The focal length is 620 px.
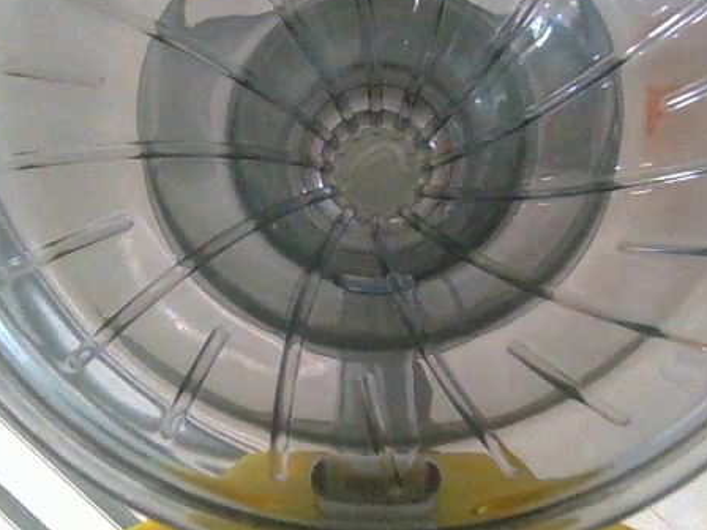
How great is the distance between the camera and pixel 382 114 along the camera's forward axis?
161 millimetres

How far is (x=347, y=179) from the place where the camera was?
0.533 feet

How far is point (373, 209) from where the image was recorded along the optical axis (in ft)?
0.527

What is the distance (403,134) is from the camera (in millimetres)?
160

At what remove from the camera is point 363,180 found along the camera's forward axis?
6.38 inches

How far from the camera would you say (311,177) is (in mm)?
162

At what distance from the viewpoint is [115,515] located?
0.256m
